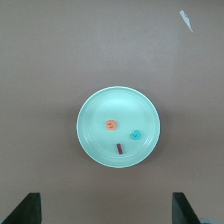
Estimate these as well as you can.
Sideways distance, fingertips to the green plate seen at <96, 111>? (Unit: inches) My estimate is 2.0 inches to the left.
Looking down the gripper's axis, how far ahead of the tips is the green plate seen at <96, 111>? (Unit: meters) About 0.382 meters along the axis.
